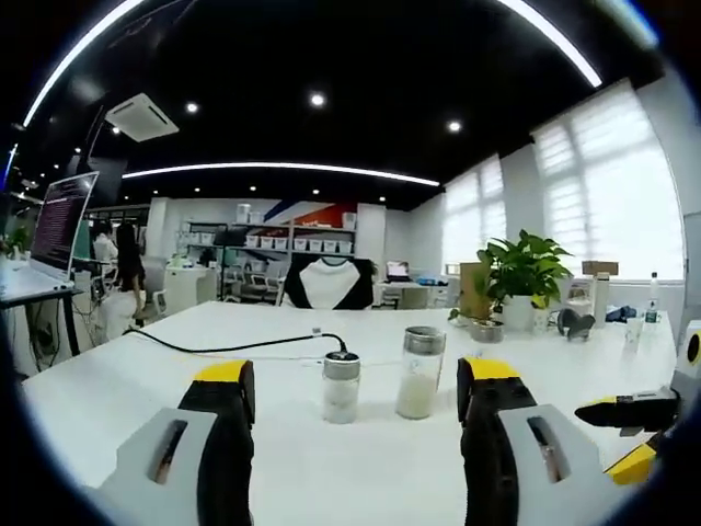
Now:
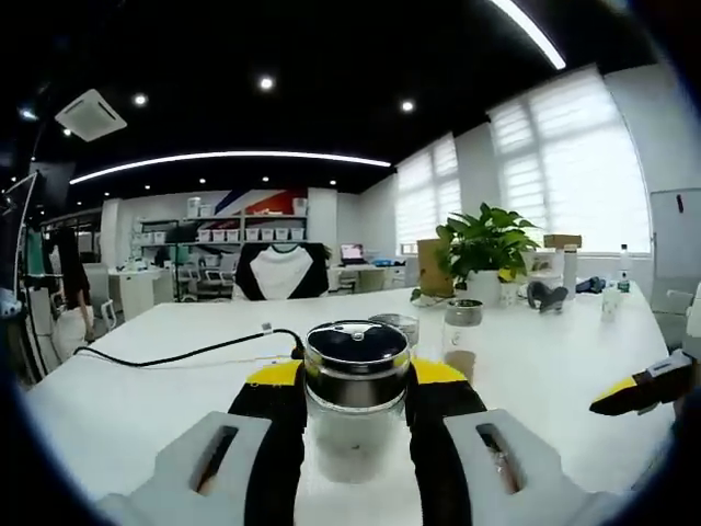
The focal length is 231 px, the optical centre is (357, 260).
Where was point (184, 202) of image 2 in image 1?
[233, 207]
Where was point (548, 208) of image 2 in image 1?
[588, 233]
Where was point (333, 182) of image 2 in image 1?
[382, 198]
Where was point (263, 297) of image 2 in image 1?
[309, 305]
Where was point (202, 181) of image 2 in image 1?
[252, 189]
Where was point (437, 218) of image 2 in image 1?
[483, 240]
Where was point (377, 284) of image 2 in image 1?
[420, 302]
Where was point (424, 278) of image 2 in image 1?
[462, 300]
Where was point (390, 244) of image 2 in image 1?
[436, 264]
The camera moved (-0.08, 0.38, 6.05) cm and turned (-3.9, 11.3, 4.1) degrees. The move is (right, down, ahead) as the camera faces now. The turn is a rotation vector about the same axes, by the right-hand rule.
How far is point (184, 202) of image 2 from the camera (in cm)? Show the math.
In image 1: (233, 207)
Lens distortion: too large to triangulate
Estimated depth ≈ 396.0 cm
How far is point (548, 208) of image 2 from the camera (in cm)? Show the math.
In image 1: (588, 233)
Lens distortion: too large to triangulate
Estimated depth ≈ 161.3 cm
